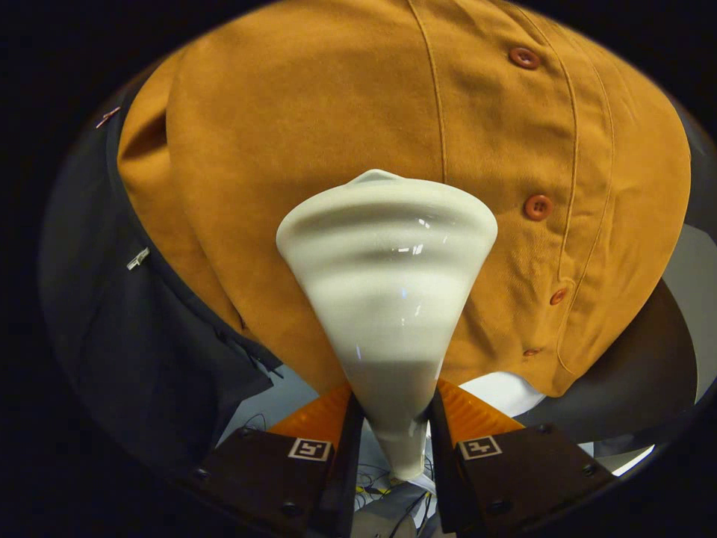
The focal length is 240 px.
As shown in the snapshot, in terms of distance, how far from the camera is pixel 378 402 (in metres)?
0.103

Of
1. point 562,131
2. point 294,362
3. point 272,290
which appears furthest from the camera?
point 294,362

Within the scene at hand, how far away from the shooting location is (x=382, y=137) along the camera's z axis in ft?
0.299

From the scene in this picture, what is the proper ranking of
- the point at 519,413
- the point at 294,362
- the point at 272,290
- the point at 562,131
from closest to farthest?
the point at 562,131 < the point at 272,290 < the point at 294,362 < the point at 519,413

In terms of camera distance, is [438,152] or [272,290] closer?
[438,152]

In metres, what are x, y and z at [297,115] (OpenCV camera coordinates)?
(-0.029, -0.075, 0.083)

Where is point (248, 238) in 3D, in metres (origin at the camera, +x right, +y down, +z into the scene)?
(-0.058, -0.018, 0.118)

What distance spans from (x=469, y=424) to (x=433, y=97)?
0.162 meters

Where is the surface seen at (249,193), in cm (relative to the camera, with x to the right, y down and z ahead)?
(-5.3, -4.1, 10.5)

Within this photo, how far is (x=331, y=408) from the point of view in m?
0.103

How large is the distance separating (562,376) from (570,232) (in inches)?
7.63

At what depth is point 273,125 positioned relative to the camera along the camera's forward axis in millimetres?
85

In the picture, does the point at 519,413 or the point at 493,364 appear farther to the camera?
the point at 519,413

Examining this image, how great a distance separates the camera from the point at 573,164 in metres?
0.078

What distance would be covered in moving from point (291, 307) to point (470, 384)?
0.609ft

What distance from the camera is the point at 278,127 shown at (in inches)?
3.40

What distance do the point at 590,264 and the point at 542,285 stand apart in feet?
0.158

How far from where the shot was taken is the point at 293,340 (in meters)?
0.153

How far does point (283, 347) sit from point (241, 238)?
0.088m

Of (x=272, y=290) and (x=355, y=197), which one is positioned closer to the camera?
(x=355, y=197)

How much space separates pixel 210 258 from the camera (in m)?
0.125

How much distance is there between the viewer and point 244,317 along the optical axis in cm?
14.7
